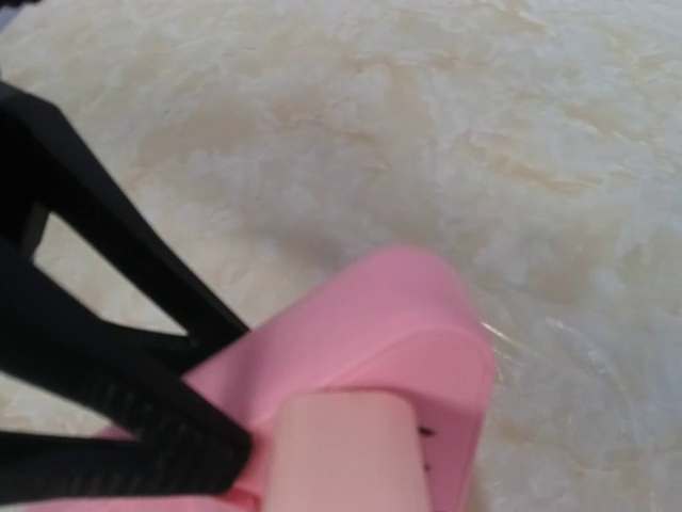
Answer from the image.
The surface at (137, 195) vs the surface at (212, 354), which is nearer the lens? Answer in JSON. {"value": "surface at (212, 354)"}
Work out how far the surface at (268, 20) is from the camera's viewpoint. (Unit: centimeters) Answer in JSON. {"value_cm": 37.2}
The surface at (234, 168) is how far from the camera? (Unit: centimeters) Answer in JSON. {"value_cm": 31.8}
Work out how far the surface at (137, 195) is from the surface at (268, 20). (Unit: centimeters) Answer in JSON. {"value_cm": 15.8}
